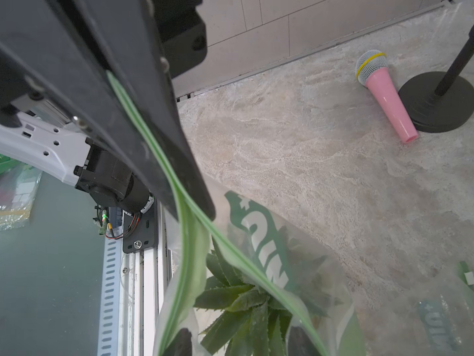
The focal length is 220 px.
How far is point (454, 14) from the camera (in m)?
0.45
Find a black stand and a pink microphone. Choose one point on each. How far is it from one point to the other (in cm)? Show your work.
Black stand: pixel (437, 95), depth ≈ 38.5 cm
Pink microphone: pixel (373, 76), depth ≈ 40.5 cm
Difference in the image plane ≈ 10.8 cm
Depth difference = 40.5 − 38.5 = 2.0 cm
Straight-line distance = √(difference in the image plane² + depth difference²) = √(10.8² + 2.0²) = 11.0 cm
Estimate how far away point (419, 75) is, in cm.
40.9
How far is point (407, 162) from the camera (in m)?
0.38
